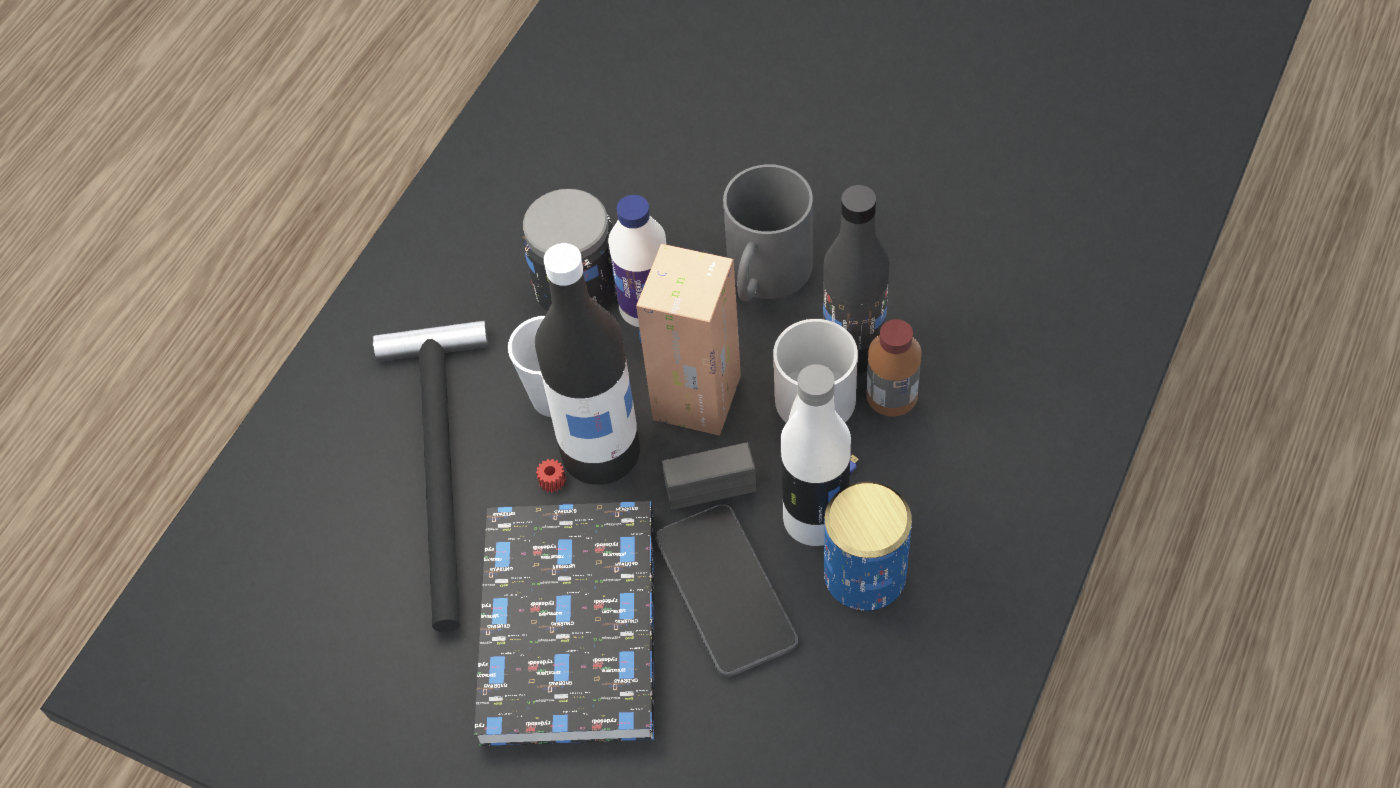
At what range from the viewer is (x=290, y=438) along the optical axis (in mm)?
1687

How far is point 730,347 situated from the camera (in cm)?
161.6

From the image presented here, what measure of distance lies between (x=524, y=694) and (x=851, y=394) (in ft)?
1.36

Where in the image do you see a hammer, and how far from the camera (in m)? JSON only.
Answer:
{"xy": [436, 449], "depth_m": 1.641}

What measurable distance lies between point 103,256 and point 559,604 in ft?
4.46

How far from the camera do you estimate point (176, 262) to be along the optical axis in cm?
258.5

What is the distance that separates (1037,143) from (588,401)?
61.7cm

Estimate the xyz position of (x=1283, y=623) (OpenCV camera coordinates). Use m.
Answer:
(0.729, 0.287, 2.174)

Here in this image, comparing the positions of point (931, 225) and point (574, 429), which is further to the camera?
point (931, 225)

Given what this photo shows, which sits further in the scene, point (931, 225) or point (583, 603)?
point (931, 225)

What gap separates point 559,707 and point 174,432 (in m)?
1.13

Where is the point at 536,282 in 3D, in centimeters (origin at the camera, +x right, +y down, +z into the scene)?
(-16.1, -11.0, 171.5)

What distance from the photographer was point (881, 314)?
5.344 ft

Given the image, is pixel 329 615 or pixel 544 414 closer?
pixel 329 615

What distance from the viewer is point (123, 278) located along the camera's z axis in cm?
257.4

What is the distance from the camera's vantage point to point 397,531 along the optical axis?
1.62 meters

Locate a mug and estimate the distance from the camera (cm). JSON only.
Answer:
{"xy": [767, 210], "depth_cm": 176.0}

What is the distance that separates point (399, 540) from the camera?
161.9 centimetres

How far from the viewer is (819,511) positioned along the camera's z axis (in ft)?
5.05
